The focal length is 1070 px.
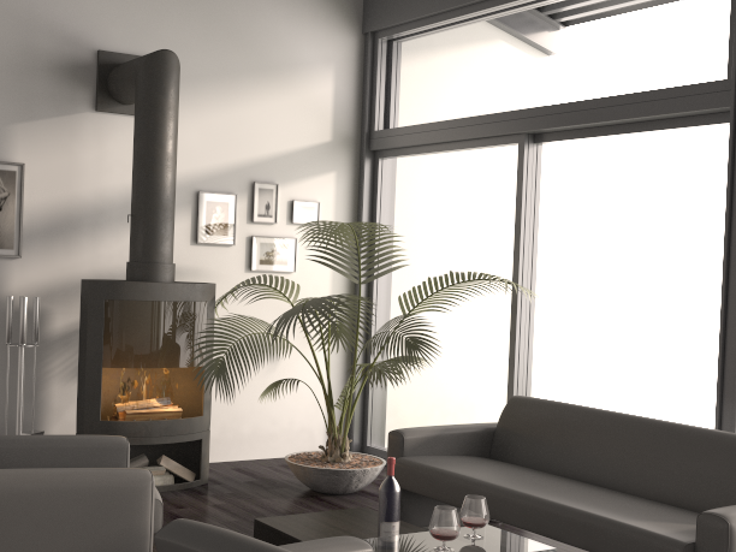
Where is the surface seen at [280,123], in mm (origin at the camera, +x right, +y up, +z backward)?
(-611, 1067, -7434)

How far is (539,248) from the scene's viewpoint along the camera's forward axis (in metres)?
8.86

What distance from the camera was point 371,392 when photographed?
25.5 feet

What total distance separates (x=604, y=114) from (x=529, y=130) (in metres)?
0.58

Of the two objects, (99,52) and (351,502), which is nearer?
(351,502)

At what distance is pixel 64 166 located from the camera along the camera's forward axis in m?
6.55

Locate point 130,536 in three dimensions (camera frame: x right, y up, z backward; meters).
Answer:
(-0.92, -1.02, -4.09)

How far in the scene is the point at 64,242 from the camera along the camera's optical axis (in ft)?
21.5

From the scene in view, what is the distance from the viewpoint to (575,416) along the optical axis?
5.43 metres

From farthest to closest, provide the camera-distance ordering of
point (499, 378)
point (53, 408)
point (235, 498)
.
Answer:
point (499, 378) → point (53, 408) → point (235, 498)

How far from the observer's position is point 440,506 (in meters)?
3.97

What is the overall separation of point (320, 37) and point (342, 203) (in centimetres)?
119

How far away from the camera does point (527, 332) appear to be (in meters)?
6.56

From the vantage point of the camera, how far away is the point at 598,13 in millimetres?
8547

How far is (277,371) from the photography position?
7478mm

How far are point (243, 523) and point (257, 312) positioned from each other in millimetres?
2090

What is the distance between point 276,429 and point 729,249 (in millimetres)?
3502

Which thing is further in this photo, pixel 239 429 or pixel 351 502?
pixel 239 429

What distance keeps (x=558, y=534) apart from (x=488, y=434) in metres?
1.35

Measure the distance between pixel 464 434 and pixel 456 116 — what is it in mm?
3348

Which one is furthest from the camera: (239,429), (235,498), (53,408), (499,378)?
(499,378)

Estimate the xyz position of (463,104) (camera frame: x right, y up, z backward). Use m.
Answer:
(0.74, 1.34, -8.36)

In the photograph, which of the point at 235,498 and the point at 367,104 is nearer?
the point at 235,498
